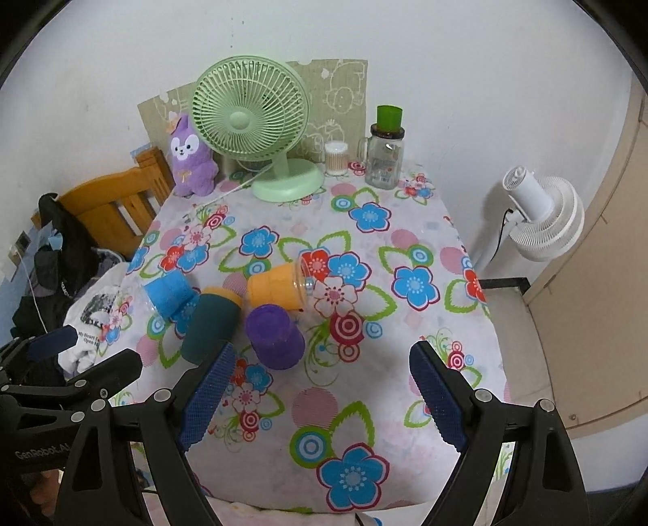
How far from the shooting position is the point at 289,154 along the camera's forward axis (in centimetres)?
61.6

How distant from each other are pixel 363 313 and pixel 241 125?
0.362 m

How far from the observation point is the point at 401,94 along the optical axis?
46.8 cm

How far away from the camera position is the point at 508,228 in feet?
1.956

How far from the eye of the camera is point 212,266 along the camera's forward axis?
0.434 m

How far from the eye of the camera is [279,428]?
0.892 feet

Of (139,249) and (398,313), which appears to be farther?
(139,249)

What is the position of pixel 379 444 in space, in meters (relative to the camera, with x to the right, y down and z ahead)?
(0.071, 0.208, 0.252)

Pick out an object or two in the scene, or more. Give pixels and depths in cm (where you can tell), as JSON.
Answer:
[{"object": "purple cup", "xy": [275, 336], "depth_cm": 26.6}, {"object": "white fan", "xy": [543, 218]}, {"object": "orange cup", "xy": [278, 287], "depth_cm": 32.6}, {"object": "dark teal cup", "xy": [208, 328], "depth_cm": 30.4}, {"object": "blue cup", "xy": [168, 293], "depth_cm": 34.1}]

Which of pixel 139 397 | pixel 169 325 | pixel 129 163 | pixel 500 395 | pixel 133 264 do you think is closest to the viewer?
pixel 500 395

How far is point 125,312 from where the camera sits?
1.246 feet

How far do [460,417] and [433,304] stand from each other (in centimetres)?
32.7

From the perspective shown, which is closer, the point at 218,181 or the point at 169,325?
the point at 169,325

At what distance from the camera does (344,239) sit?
0.453 metres

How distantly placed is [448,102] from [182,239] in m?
0.732

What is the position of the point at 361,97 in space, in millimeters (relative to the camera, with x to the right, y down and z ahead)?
(94, -432, 483)

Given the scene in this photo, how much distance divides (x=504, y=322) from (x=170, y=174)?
1.623 m

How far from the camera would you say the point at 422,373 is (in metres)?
0.096
